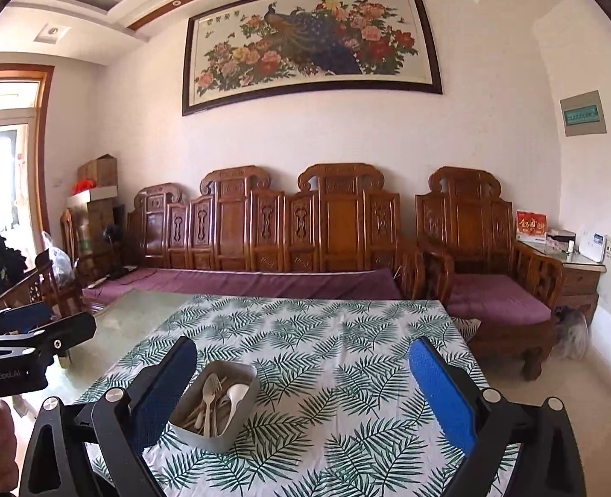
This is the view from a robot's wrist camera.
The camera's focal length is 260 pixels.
farther from camera: the surface at column 276, row 244 than the surface at column 355, row 366? (Y/N)

Y.

How far does the surface at column 355, row 366 sit from the surface at column 174, row 392 (m)?

0.56 metres.

What distance separates the surface at column 432, row 59 from the camera (m)?

1.24 metres.

Report the depth value at the surface at column 445, row 228. [m]

1.42 metres.

Give the depth of the surface at column 200, row 264 relative to the camera. [m]

1.73 metres.

